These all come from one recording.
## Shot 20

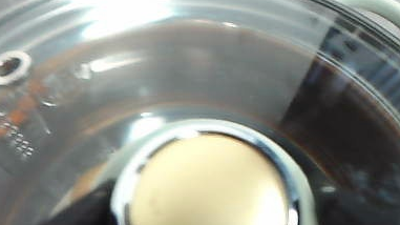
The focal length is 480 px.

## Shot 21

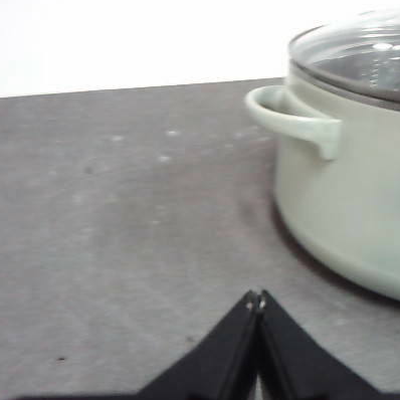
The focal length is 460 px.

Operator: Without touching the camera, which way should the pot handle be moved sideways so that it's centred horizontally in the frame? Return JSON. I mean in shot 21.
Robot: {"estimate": "left"}
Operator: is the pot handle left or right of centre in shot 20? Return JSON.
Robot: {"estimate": "right"}
